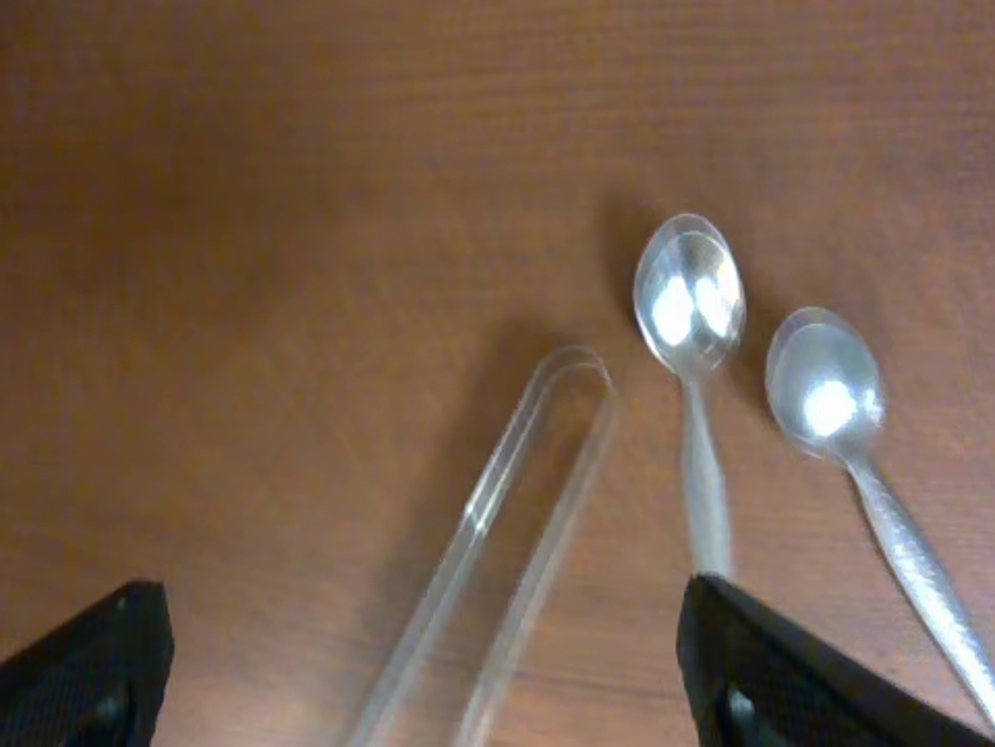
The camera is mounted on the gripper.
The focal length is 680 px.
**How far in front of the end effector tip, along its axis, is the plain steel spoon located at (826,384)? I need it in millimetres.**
81

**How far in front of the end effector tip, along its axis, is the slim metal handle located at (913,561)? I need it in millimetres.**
73

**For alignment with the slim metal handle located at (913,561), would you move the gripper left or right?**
right

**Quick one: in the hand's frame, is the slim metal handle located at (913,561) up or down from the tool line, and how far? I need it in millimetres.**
down: 55

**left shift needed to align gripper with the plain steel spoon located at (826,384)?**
No

